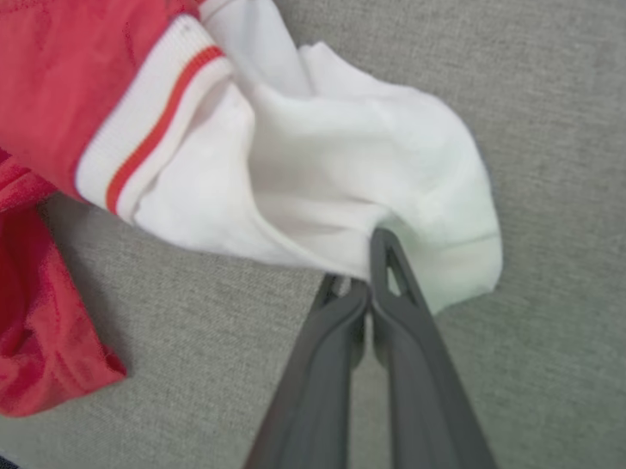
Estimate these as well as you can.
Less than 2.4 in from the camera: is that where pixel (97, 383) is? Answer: No
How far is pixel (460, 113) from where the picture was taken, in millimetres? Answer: Depth: 123 mm.
